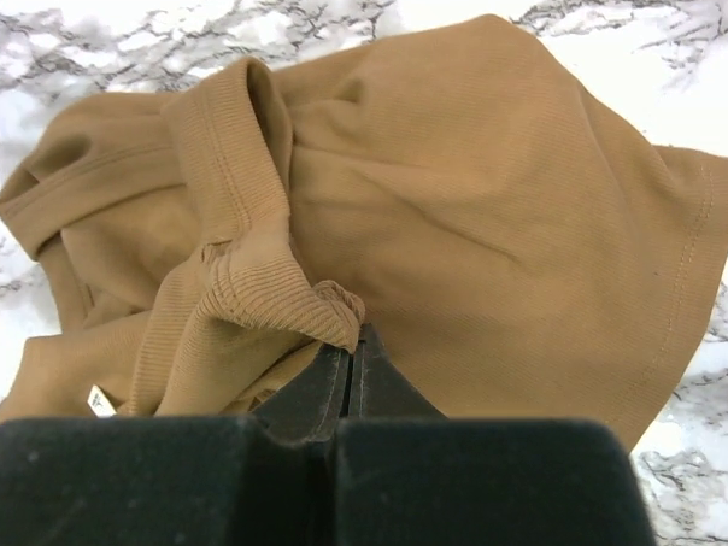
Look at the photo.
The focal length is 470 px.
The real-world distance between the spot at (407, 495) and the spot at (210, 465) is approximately 1.4 centimeters.
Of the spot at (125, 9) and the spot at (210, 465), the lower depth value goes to the spot at (210, 465).
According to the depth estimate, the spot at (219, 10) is 25.4 centimeters from the camera.
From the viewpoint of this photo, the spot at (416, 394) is 8.9 centimeters away.
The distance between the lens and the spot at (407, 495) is 3.1 centimeters.
